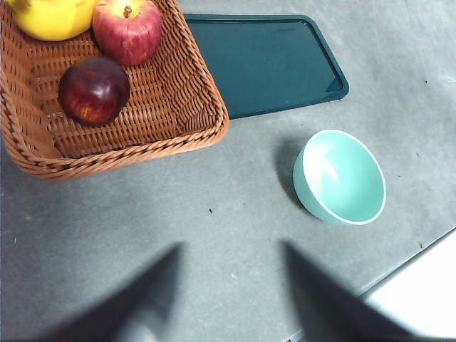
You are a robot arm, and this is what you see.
(1) What lateral correction lines the TCP up with the apple at [129, 30]?
Solution: 0.104 m left, more or less.
(2) For alignment with the basket at [143, 128], would you move the gripper left or right?
Solution: Left, that's it.
(3) Left or right: which way must the jaws travel to line up with the plum at [93, 90]?
Solution: The answer is left.
(4) vertical gripper-frame offset to the plum at [93, 90]?
Solution: 0.037 m up.
(5) What's the end-effector-frame vertical offset between the gripper's line and the apple at [129, 30]?
Solution: 0.089 m up relative to the gripper axis.
(6) How much reach is still needed along the approach axis to get level with the basket at [143, 128]?
Solution: 0.247 m.
